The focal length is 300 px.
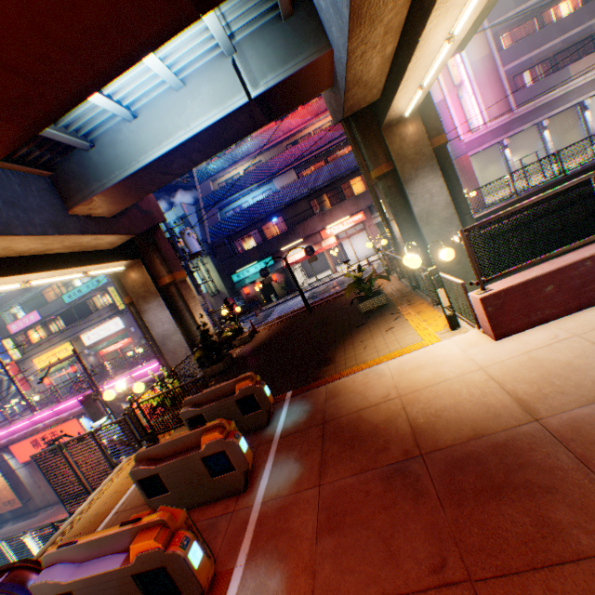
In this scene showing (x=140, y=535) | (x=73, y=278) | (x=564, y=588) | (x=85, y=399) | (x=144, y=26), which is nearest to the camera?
(x=564, y=588)

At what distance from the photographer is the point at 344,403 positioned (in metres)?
6.11

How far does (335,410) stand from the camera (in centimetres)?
601

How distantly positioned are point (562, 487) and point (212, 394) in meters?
6.06

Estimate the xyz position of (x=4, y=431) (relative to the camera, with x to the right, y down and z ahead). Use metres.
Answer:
(-21.75, 9.96, 22.06)

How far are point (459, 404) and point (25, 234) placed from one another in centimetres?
1123

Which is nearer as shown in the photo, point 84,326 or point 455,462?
point 455,462

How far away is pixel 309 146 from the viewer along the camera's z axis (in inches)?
1050

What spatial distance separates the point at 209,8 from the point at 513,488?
830cm

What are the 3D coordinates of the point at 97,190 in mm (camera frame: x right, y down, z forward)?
(-6545, -3508, 9719)

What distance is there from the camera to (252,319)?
84.7 ft

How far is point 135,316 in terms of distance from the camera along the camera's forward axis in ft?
53.5

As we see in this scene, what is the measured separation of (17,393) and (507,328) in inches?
2072

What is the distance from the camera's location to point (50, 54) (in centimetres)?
471

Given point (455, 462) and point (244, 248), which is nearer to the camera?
point (455, 462)

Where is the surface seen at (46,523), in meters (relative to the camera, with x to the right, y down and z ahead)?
(-8.39, 7.58, 9.96)

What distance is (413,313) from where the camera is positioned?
898 centimetres

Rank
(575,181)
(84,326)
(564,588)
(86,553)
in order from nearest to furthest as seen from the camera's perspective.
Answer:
(564,588), (86,553), (575,181), (84,326)

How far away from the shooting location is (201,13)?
523 cm

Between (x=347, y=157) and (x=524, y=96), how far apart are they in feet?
44.5

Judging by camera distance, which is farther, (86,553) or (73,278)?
(73,278)

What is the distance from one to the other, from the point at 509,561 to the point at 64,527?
8.42 meters

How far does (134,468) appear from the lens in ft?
16.9
